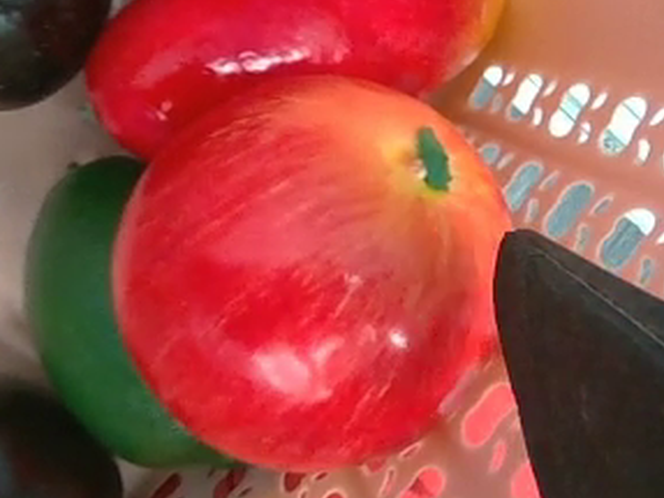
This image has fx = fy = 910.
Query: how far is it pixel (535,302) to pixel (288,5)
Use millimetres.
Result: approx 94 millimetres
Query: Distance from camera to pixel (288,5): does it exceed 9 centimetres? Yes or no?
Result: yes
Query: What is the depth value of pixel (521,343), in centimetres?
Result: Depth: 14.1 centimetres.
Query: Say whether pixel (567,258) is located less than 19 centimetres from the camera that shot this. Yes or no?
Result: yes
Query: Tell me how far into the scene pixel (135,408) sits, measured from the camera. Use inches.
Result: 8.6 inches, roughly.
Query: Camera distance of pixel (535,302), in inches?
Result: Somewhere near 5.3 inches.
